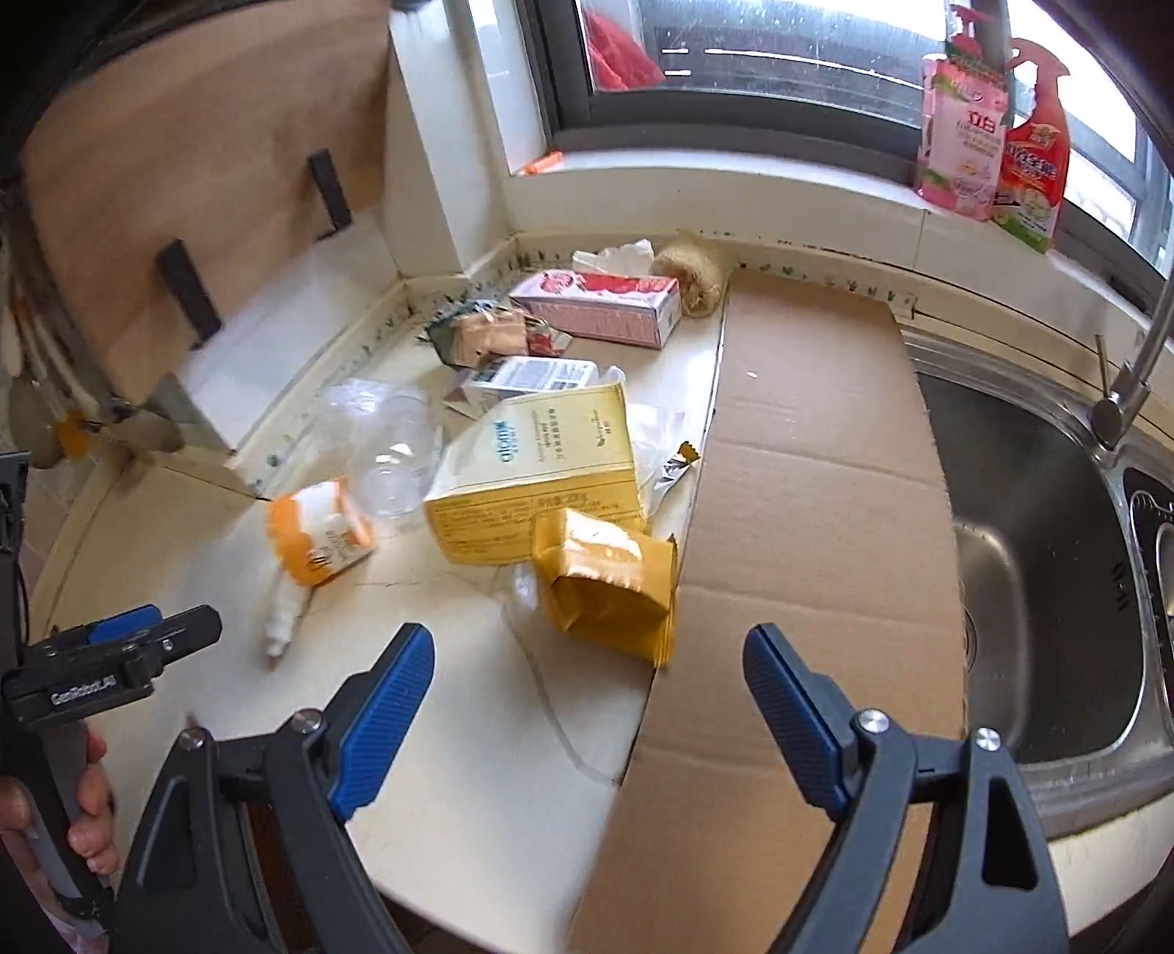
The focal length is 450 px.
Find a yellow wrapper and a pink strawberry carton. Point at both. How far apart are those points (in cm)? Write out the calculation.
Yellow wrapper: pixel (605, 577), depth ≈ 17.7 cm
Pink strawberry carton: pixel (621, 310), depth ≈ 30.1 cm
Difference in the image plane ≈ 16.8 cm
Depth difference = 30.1 - 17.7 = 12.4 cm
Straight-line distance = sqrt(difference in the image plane^2 + depth difference^2) = sqrt(16.8^2 + 12.4^2) = 20.9 cm
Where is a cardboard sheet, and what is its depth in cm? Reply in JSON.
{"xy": [821, 531], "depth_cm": 20.8}
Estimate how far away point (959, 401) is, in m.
0.30
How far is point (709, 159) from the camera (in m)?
0.33
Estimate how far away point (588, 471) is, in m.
0.22
